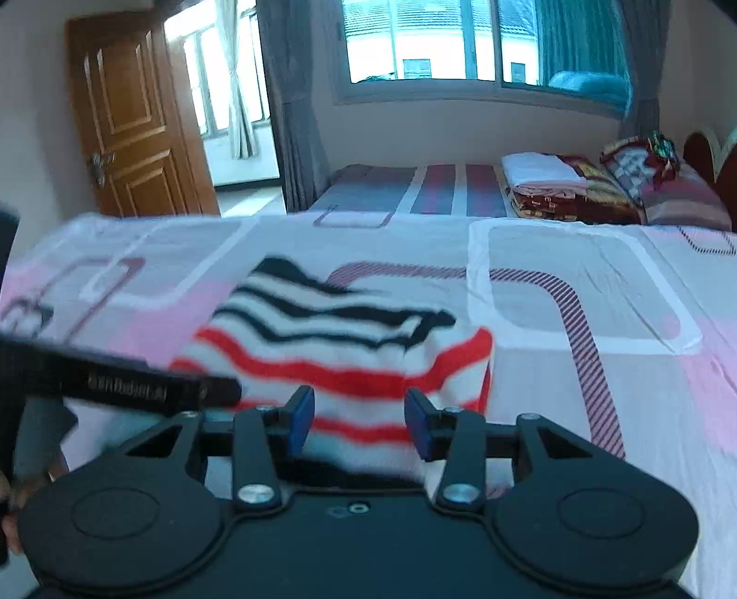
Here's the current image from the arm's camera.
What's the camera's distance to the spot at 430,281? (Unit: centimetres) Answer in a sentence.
In camera coordinates, the spot at 430,281 has a depth of 33.7 cm.

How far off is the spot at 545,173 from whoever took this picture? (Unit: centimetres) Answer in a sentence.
The z-distance from the camera to the spot at 545,173 is 108.5 cm.

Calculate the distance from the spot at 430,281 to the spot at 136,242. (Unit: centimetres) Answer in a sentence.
The estimated distance from the spot at 136,242 to the spot at 430,281 is 51.7 cm.

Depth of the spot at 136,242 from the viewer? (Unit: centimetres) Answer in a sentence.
From the lens, the spot at 136,242 is about 52.0 cm away.

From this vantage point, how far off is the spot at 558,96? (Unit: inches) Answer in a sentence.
Measured from the camera, the spot at 558,96 is 53.9 in away.

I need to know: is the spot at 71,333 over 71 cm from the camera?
no

